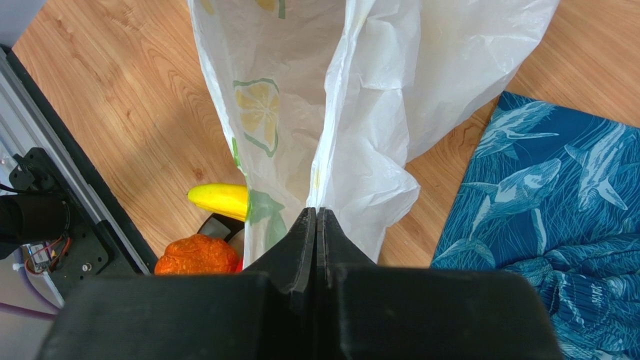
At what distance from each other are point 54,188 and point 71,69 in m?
0.17

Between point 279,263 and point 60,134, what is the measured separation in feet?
1.68

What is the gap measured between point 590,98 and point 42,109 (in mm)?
660

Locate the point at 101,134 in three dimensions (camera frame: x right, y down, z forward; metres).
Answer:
(-0.287, -0.060, 0.428)

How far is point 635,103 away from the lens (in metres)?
0.28

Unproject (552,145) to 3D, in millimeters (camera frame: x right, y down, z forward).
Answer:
(212, -30, 286)

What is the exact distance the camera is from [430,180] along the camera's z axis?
0.32 m

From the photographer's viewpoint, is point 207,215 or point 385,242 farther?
point 207,215

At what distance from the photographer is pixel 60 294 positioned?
0.44 meters

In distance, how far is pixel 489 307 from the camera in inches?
1.22

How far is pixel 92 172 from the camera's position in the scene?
43.5 cm

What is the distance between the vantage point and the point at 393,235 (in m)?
0.33

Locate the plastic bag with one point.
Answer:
(376, 112)

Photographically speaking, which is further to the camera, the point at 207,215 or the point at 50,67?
the point at 50,67

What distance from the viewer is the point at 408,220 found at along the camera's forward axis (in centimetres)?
32.5

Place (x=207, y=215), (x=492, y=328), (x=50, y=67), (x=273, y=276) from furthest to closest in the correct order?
(x=50, y=67), (x=207, y=215), (x=273, y=276), (x=492, y=328)

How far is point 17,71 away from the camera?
47.0 cm
